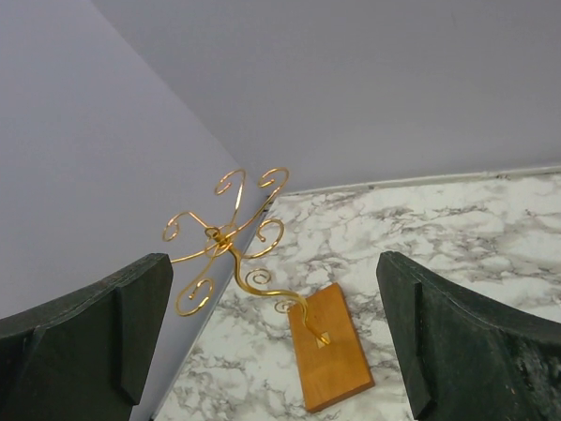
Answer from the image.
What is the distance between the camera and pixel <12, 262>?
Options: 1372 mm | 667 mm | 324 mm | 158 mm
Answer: 667 mm
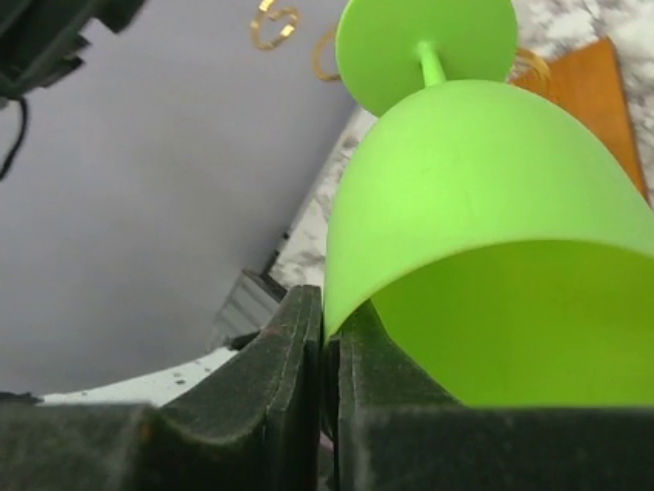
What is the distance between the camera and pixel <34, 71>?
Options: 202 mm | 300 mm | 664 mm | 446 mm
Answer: 300 mm
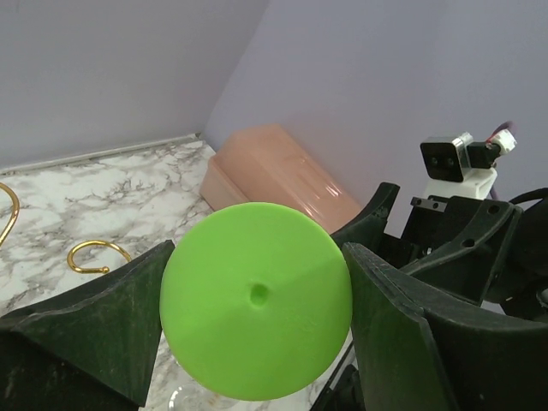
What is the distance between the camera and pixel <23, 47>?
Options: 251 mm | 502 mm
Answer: 502 mm
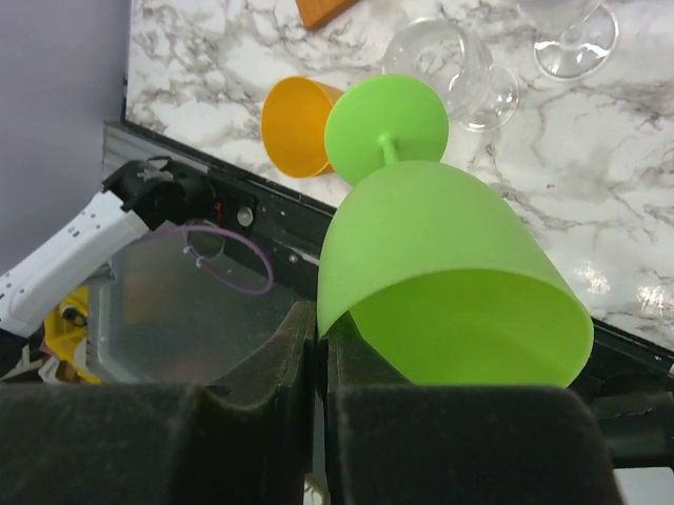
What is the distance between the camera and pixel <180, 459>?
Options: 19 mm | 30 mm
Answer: 30 mm
